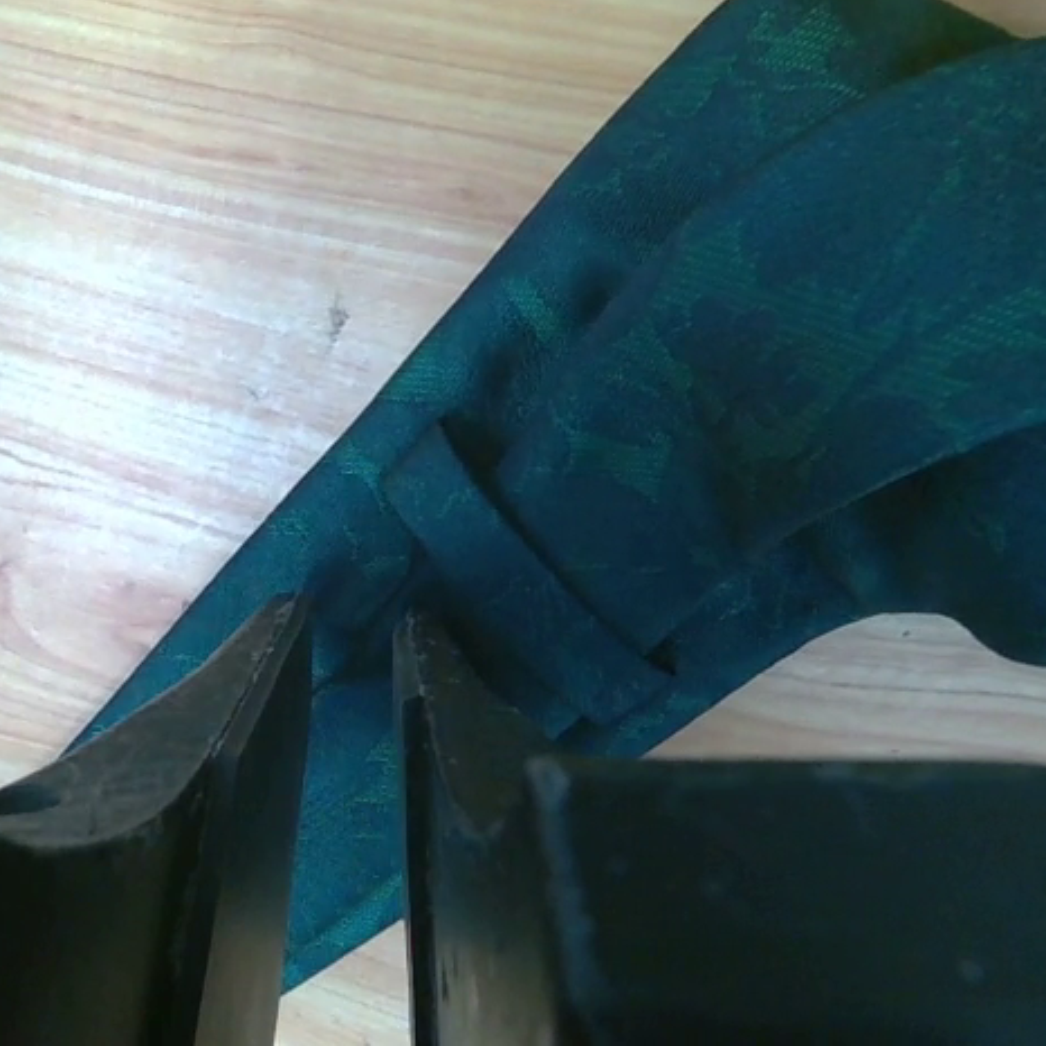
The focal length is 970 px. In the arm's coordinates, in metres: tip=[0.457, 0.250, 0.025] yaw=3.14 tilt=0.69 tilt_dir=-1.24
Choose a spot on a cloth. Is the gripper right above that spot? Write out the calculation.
Cloth: at (889, 351)
Spot straight below the gripper: (349, 617)
Error right in the picture ~ 0.070 m
Error up in the picture ~ 0.042 m
Picture right, in the arm's axes = (cos(yaw), sin(yaw)) = (cos(3.14), sin(3.14)) = (-1.000, 0.002)
Picture up, in the arm's axes = (-sin(yaw), cos(yaw)) = (-0.002, -1.000)
Move = error right * picture right + error up * picture up = 0.070 * (-1.000, 0.002) + 0.042 * (-0.002, -1.000) = (-0.070, -0.042) m
New position = tip + move = (0.457, 0.250) + (-0.070, -0.042) = (0.387, 0.208) m
Distance to move = sqrt((-0.070)**2 + (-0.042)**2) = 0.082 m
Lined up (within 0.02 m)? 0.082 >= 0.02, so no
